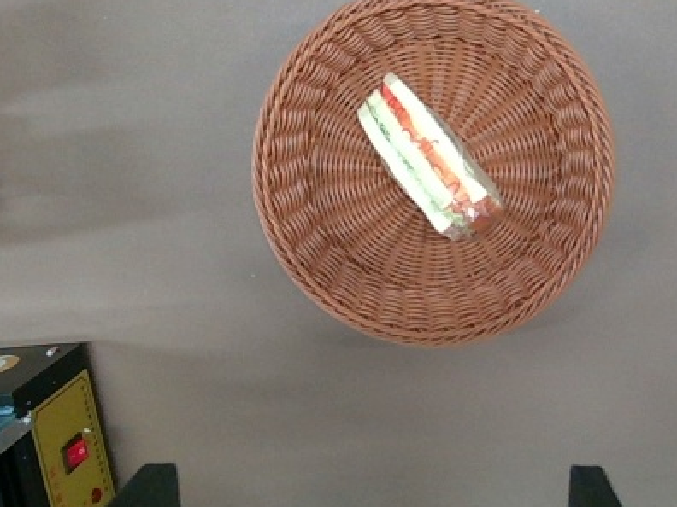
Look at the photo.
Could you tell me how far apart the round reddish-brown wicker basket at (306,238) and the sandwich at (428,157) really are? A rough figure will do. Straight line: 15 cm.
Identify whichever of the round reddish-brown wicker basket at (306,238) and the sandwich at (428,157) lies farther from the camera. The round reddish-brown wicker basket, it's more distant.
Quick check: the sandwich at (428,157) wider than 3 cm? yes
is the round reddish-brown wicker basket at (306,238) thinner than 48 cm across yes
